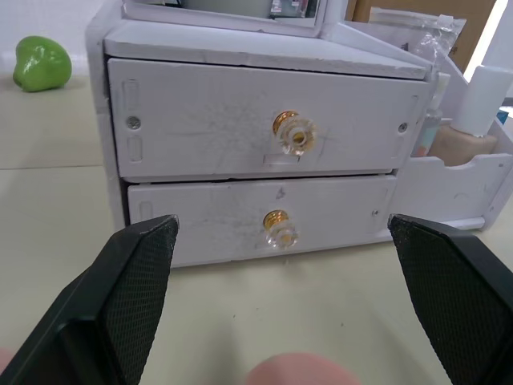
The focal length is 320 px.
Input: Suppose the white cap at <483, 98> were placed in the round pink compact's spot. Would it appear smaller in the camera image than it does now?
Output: no
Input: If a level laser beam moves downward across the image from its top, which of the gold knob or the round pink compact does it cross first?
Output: the gold knob
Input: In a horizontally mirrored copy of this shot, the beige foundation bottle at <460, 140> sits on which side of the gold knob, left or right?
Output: left
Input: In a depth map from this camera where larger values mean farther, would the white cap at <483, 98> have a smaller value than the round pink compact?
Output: no
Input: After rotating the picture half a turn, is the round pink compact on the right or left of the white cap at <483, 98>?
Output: right
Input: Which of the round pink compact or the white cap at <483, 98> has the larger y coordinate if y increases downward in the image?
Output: the round pink compact
